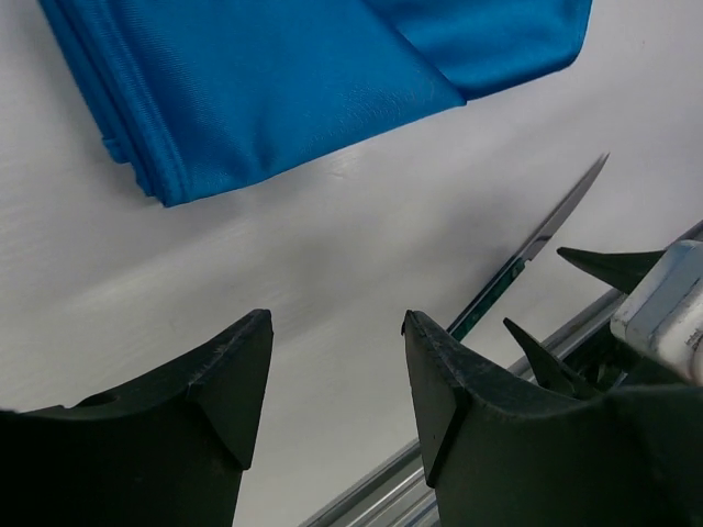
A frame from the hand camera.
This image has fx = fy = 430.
Q: In 3D, how far are the fingertips from the teal handle?
A: 20.8 centimeters
